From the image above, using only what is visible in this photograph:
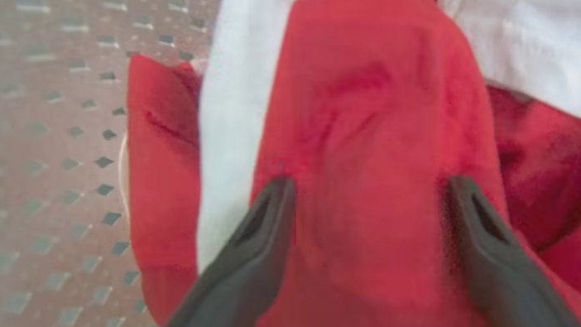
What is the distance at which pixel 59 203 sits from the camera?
0.149 m

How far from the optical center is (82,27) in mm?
123

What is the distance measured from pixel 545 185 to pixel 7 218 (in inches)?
6.10

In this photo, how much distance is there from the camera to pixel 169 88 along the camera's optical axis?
158mm

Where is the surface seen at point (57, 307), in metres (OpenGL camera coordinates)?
(-0.071, -0.045, -0.142)

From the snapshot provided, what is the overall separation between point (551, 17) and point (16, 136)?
0.153 metres

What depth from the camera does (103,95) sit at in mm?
153

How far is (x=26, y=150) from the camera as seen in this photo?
0.445 feet

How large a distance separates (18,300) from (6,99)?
5.6 centimetres

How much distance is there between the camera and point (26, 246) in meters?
0.136

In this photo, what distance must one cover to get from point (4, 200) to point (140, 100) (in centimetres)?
4.8

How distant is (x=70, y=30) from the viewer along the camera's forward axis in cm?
12.1

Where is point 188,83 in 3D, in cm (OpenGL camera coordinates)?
(-3.8, 3.1, -16.7)

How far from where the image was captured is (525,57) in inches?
4.03

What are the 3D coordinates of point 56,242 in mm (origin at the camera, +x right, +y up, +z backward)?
(-73, -25, -146)

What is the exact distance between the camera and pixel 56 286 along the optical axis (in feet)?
0.471
